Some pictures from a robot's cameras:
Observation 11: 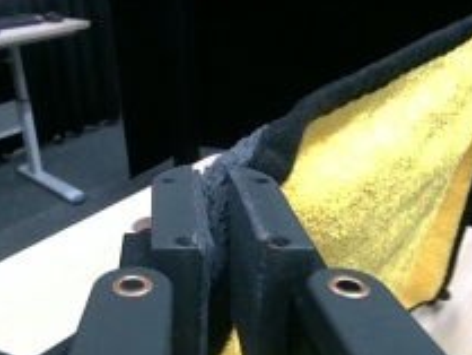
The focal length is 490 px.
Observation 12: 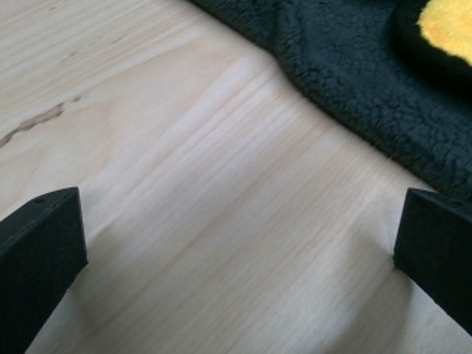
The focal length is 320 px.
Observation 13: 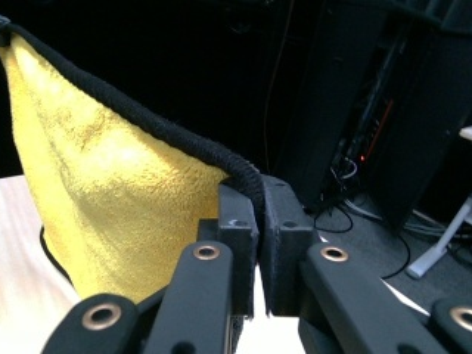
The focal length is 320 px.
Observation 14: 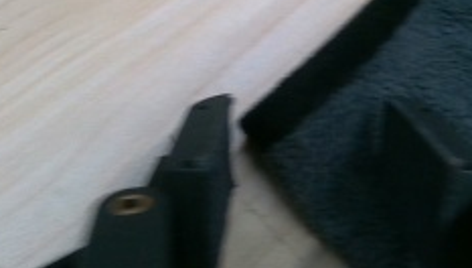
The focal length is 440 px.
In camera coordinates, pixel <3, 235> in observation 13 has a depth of 0.45 m.
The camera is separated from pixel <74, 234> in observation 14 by 0.11 m.
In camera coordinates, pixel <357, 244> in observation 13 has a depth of 1.89 m.
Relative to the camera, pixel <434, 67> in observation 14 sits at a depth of 0.10 m.
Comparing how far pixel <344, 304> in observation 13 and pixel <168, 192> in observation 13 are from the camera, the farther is pixel <168, 192> in observation 13.
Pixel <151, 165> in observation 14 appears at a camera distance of 0.11 m.
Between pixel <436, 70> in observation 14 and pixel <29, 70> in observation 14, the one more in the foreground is pixel <436, 70> in observation 14.
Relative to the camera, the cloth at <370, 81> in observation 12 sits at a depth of 0.12 m.
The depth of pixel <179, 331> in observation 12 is 0.09 m.
